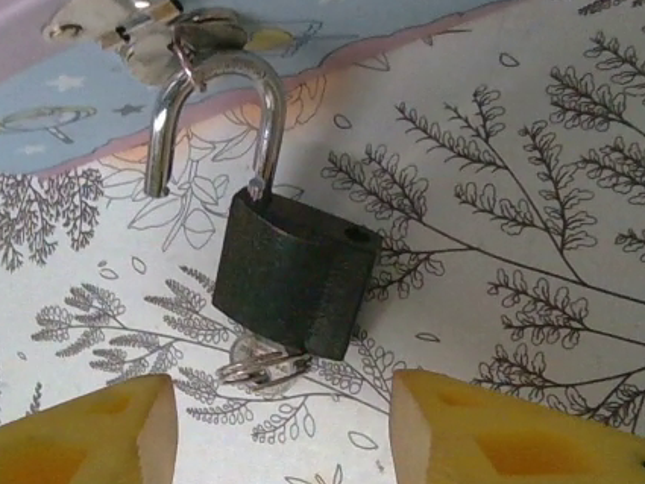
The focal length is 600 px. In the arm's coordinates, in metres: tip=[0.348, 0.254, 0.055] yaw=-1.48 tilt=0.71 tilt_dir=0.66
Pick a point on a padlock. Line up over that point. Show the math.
Padlock: at (296, 264)
Spot straight below the gripper: (361, 361)
Offset right in the image: about -0.004 m
Offset up in the image: about 0.021 m
Image right, in the arm's axes = (cos(yaw), sin(yaw)) = (cos(-1.48), sin(-1.48)) = (0.091, -0.996)
Image up, in the arm's axes = (-sin(yaw), cos(yaw)) = (0.996, 0.091)
Move = offset right * image right + offset up * image up = -0.004 * (0.091, -0.996) + 0.021 * (0.996, 0.091) = (0.021, 0.006) m
Goal = tip + move = (0.348, 0.254) + (0.021, 0.006) = (0.369, 0.260) m
Length of the move = sqrt(0.021^2 + 0.006^2) = 0.022 m
Lined up before moving (within 0.02 m)? 0.022 >= 0.02, so no
